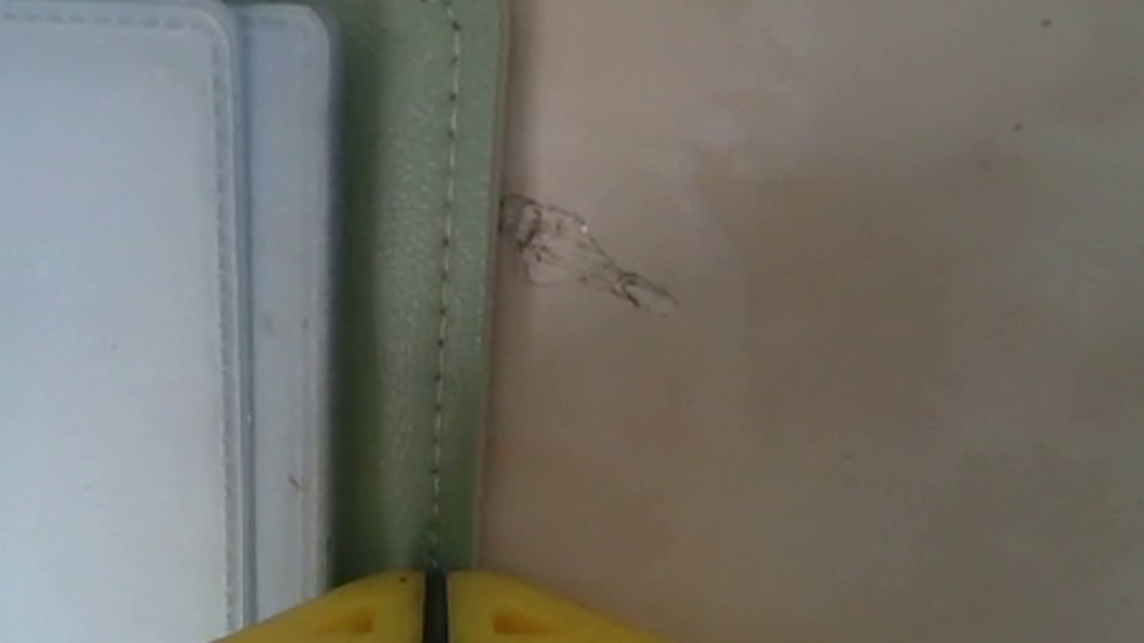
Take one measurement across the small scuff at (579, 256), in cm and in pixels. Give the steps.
Real size ≈ 1.4 cm
Edges: (502, 231), (655, 282)
Size in the image = √((655 − 502)² + (282 − 231)²) = 161 px
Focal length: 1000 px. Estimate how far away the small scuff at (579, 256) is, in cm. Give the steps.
Depth = focal length × real size ÷ size in the image = 1000 × 1.4 ÷ 161 = 8.7 cm
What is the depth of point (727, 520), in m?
0.085
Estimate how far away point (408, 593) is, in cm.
8.4
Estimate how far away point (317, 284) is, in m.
0.085
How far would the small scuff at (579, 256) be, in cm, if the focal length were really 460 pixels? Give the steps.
Depth = focal length × real size ÷ size in the image = 460 × 1.4 ÷ 161 = 4.0 cm
